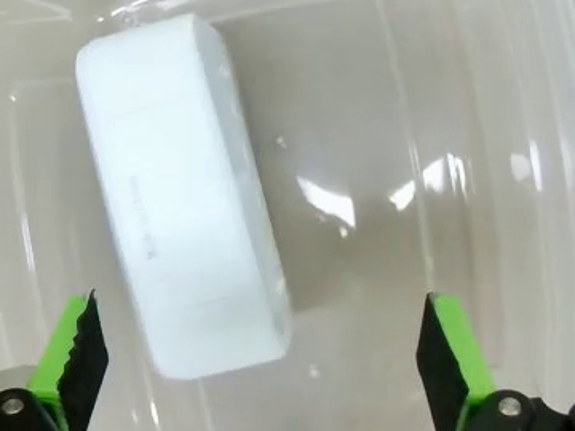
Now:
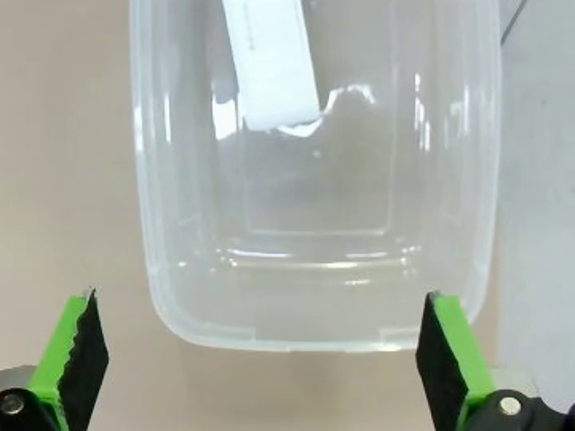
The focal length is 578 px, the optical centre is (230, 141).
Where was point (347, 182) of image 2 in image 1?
[365, 408]
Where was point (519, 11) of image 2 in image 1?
out of view
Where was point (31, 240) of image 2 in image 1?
out of view
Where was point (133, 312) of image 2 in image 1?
out of view
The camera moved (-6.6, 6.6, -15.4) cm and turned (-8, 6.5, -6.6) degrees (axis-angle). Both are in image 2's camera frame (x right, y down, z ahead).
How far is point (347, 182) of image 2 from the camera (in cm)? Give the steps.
Same point in image 1: (365, 408)
Lens distortion: too large to triangulate
Estimated depth ≈ 42.7 cm
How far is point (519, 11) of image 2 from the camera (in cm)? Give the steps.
Same point in image 1: out of view, so can't triangulate
Estimated depth ≈ 117.6 cm
